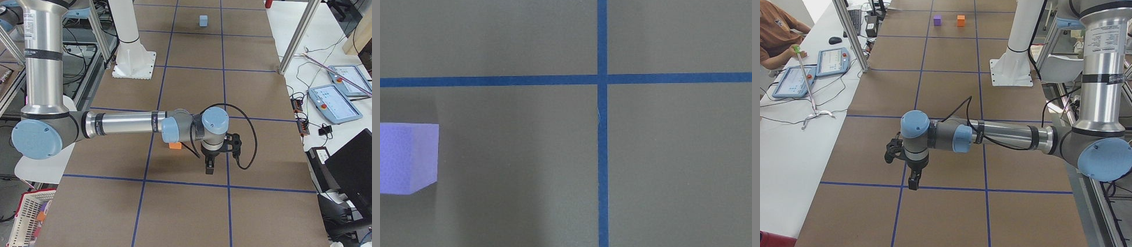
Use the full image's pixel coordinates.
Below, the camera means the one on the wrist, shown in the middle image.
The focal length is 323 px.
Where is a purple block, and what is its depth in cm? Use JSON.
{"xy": [390, 157], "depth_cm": 28.4}
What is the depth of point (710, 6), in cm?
33.0
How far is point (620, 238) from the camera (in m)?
0.333
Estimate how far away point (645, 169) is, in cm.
33.2
